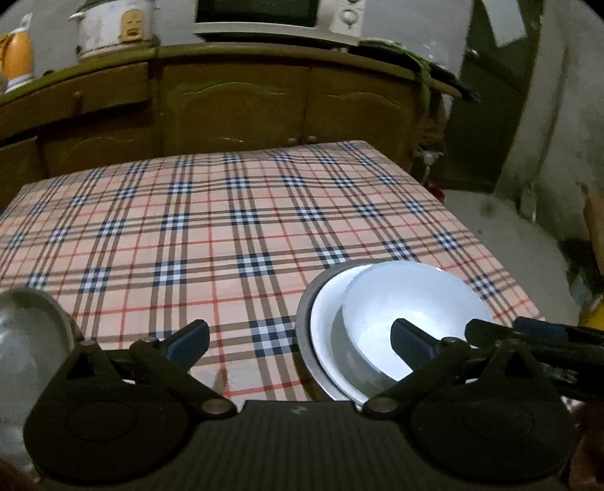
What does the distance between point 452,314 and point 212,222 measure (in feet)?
1.05

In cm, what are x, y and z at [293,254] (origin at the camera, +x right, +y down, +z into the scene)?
(-0.9, -0.4, 35.2)

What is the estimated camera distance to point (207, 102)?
597 millimetres

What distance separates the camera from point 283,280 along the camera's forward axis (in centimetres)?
31.5

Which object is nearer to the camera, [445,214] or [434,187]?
[445,214]

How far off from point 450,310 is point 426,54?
119.4cm

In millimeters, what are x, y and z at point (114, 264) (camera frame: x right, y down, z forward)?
(-230, 8, 295)

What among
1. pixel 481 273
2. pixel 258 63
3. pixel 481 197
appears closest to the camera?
pixel 481 273

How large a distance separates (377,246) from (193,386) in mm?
349

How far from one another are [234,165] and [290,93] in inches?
11.26

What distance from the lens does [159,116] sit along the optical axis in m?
0.59

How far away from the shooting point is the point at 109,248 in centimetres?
31.3

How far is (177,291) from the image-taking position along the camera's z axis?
11.09 inches

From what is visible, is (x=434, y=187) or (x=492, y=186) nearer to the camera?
(x=434, y=187)

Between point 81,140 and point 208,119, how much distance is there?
0.37 meters

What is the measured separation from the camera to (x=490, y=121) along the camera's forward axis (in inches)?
56.41

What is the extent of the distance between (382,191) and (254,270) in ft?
1.04

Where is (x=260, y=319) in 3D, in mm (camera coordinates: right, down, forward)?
(-40, 61, 271)

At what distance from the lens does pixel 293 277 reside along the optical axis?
1.054 feet

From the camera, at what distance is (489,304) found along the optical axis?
0.32m

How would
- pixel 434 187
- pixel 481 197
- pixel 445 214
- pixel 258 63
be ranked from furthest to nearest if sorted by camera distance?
pixel 481 197, pixel 434 187, pixel 258 63, pixel 445 214

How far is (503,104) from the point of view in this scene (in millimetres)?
1353

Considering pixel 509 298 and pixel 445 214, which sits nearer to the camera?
pixel 509 298
